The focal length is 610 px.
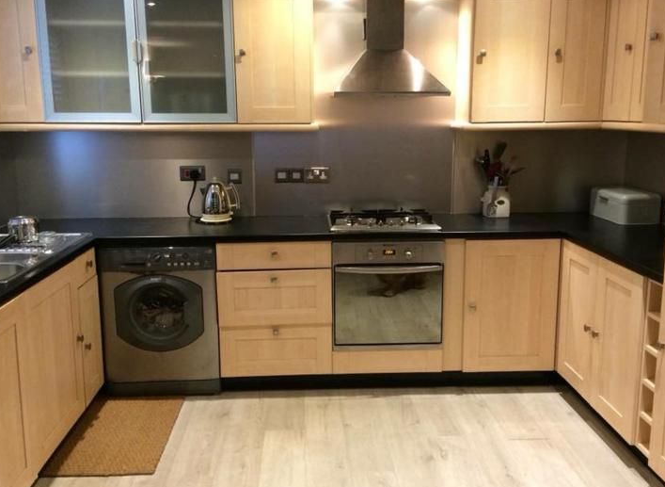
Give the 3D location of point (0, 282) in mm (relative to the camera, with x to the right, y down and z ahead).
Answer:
(-1186, 138, 2197)

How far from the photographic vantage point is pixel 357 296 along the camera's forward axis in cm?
320

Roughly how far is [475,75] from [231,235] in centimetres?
154

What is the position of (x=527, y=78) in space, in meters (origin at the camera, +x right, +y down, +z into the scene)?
(1.05, -0.88, 3.28)

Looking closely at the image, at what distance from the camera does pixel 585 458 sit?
105 inches

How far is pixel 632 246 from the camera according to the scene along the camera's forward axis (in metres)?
2.74

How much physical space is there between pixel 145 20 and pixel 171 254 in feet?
3.98

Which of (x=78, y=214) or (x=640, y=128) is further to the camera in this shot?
(x=78, y=214)

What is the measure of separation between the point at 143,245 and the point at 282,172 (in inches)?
36.7

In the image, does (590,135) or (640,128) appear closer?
(640,128)

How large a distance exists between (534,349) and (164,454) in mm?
1934

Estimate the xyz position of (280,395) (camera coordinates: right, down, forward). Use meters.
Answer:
(-0.27, 0.80, 3.26)

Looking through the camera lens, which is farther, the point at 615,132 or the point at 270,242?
the point at 615,132

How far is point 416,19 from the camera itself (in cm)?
346

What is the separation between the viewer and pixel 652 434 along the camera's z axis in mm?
2353

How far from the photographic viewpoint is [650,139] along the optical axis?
3.44 metres

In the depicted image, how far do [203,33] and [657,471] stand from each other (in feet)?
9.38

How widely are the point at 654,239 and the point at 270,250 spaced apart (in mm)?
1853

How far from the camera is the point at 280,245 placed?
10.3ft

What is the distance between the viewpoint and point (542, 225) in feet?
10.8

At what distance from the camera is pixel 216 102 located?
128 inches
